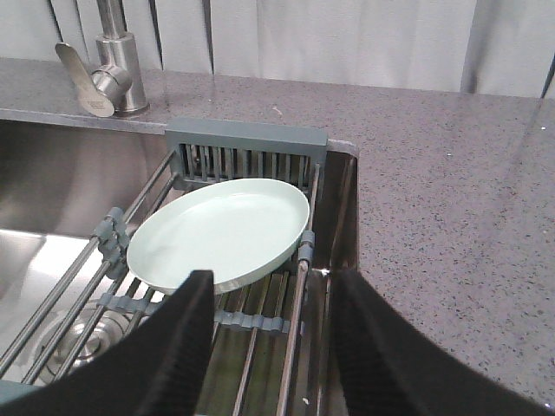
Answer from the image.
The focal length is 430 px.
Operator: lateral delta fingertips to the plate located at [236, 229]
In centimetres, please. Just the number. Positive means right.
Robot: -4.0
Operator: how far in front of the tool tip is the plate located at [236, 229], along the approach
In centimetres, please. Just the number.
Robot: 30.4
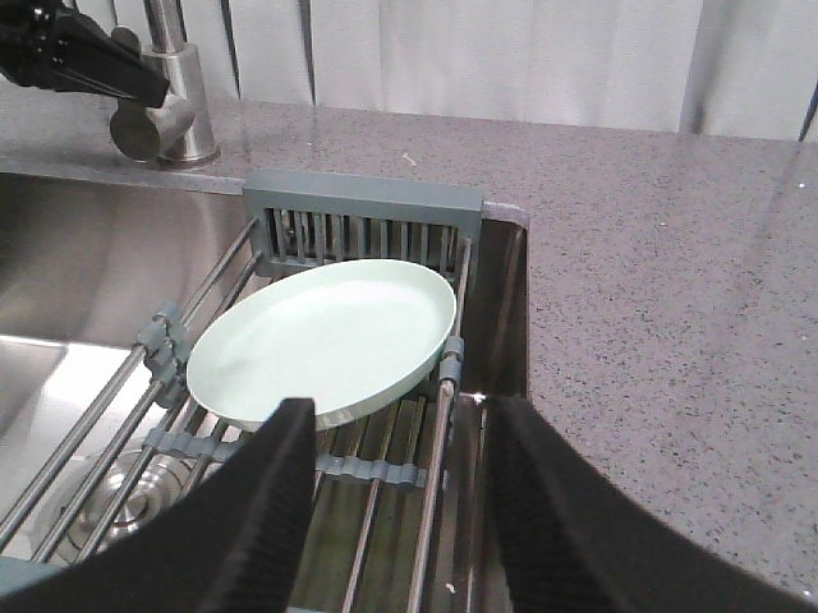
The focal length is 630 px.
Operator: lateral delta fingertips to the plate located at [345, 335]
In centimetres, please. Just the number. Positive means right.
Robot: -4.2
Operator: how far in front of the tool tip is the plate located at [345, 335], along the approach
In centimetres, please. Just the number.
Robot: 30.3
